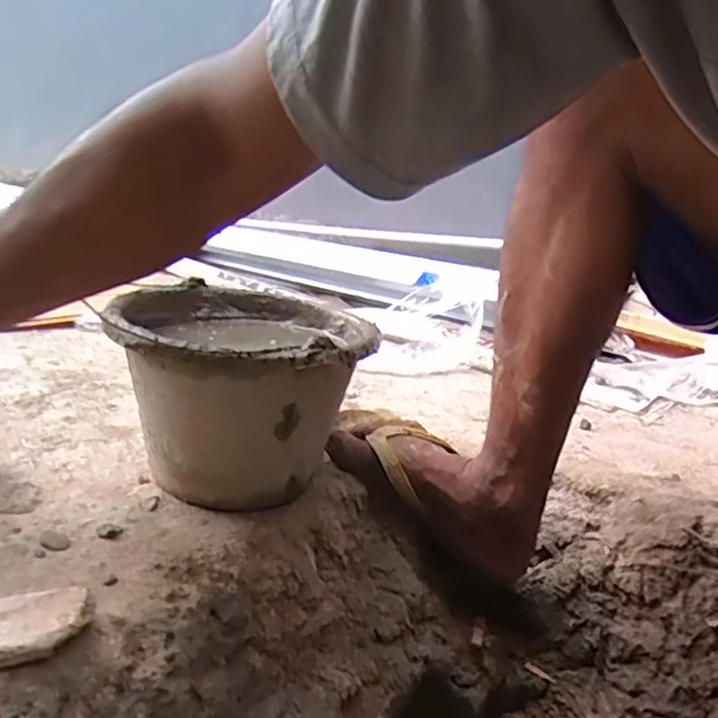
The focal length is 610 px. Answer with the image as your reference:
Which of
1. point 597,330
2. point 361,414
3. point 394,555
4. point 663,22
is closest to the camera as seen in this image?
point 663,22

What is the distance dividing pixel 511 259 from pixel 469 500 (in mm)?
221

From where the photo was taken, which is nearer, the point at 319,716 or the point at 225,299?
the point at 319,716

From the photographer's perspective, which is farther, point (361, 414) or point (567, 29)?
point (361, 414)

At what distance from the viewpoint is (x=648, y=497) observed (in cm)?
64.0

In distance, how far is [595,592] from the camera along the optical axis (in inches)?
23.82

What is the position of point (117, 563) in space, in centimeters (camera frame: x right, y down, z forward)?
(-17.5, 14.9, 44.1)

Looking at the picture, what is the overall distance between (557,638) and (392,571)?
0.561 ft

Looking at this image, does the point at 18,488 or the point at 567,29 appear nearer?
the point at 567,29

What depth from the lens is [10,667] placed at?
34.2cm

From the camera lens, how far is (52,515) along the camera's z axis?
0.49 m

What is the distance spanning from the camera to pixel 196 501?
51.8 centimetres

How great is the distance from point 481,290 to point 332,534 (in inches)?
23.25

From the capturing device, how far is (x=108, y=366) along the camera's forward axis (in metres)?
0.83

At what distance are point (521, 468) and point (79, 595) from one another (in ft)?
1.20

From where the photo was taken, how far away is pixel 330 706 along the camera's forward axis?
1.527ft

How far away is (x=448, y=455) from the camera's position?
1.960 feet

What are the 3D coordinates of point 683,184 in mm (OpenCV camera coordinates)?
(237, -127, 443)

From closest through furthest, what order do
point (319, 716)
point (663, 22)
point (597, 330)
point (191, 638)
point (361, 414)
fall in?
point (663, 22)
point (191, 638)
point (319, 716)
point (597, 330)
point (361, 414)

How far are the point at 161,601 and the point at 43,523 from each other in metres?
0.13

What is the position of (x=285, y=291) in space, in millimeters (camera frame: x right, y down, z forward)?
(-170, -155, 1399)

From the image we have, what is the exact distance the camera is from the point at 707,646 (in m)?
0.54

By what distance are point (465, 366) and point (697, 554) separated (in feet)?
1.57
